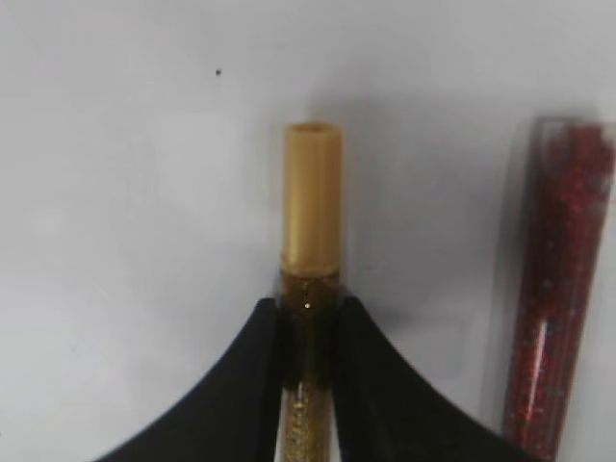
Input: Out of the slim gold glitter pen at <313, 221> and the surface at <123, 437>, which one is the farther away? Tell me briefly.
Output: The surface at <123, 437>, by depth.
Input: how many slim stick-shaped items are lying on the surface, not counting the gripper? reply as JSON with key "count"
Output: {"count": 2}
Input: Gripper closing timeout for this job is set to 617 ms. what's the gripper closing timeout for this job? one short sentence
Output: The gripper closing timeout is 617 ms.
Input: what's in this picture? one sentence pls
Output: A gold stick-like item sits between dark gripper jaws on a pale surface, with a dark red one to its right.
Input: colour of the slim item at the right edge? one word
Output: Red
